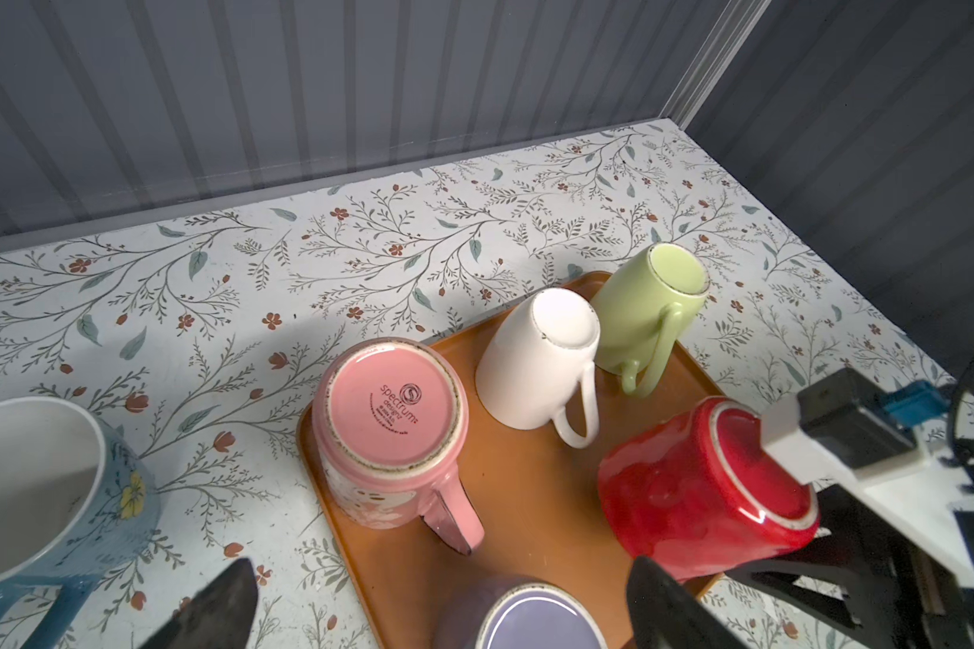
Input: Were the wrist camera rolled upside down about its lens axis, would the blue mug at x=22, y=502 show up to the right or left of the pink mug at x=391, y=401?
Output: right
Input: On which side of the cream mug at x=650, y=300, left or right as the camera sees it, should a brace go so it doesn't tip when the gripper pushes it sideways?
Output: right
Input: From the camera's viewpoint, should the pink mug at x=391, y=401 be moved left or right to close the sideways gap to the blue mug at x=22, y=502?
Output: left
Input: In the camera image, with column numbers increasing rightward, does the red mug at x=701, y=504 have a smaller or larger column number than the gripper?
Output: larger
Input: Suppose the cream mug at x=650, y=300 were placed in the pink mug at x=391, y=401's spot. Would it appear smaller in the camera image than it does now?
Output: no
